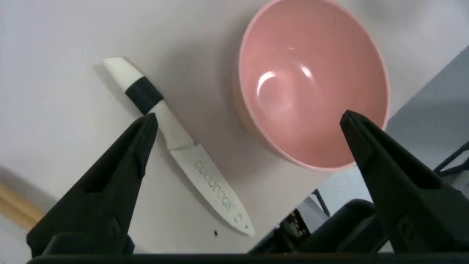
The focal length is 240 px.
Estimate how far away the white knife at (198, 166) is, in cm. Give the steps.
True size ≈ 20.4 cm
Endpoints: (116, 57), (250, 235)
Size in pixels = √((250 - 116)² + (235 - 57)²) = 223 px
Distance = focal length · true size / size in pixels = 240 · 20.4 / 223 = 22.0 cm
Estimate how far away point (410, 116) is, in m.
0.641
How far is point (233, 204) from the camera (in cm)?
22.8
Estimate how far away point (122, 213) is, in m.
0.087
